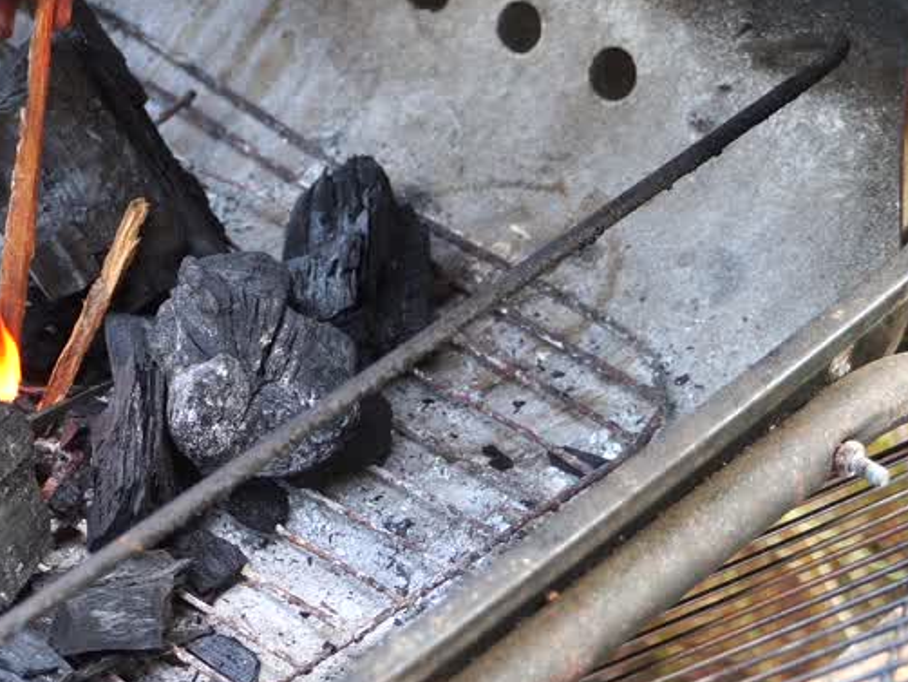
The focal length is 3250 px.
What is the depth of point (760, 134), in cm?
111.2
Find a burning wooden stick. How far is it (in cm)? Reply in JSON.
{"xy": [26, 172], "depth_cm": 107.3}
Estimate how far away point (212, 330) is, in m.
1.06
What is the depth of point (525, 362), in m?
1.10
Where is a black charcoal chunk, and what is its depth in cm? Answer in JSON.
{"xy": [94, 170], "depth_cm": 110.3}
